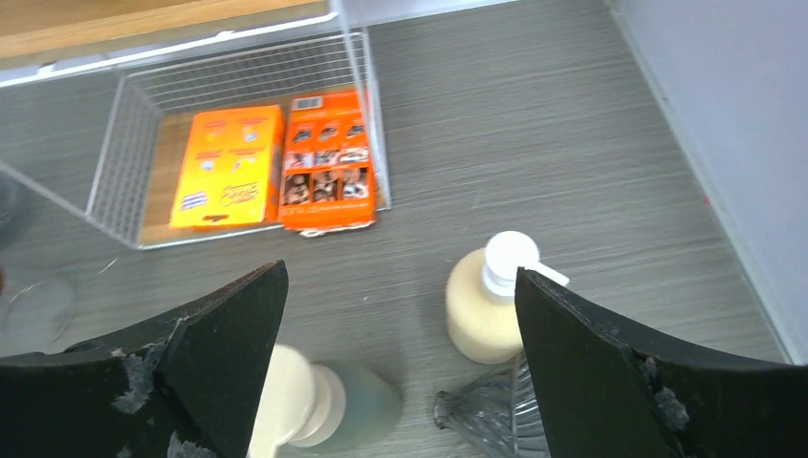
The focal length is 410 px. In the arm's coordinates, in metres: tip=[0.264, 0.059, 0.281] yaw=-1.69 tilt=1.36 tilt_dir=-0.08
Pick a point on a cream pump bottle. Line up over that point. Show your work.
Cream pump bottle: at (480, 309)
Where the gripper would land: (442, 378)
Gap right in the image ≈ 0.035 m
Gap up in the image ≈ 0.029 m
Image right, in the arm's axes = (cos(yaw), sin(yaw)) = (cos(-1.69), sin(-1.69)) = (-0.119, -0.993)
Image up, in the arm's axes = (-sin(yaw), cos(yaw)) = (0.993, -0.119)
Move = gap right × image right + gap up × image up = 0.035 × (-0.119, -0.993) + 0.029 × (0.993, -0.119) = (0.025, -0.038) m
Target = tip + move = (0.264, 0.059) + (0.025, -0.038) = (0.289, 0.021) m
Distance to move = √(0.025² + (-0.038)²) = 0.045 m
Already lined up (within 0.02 m)? 0.045 ≥ 0.02, so no
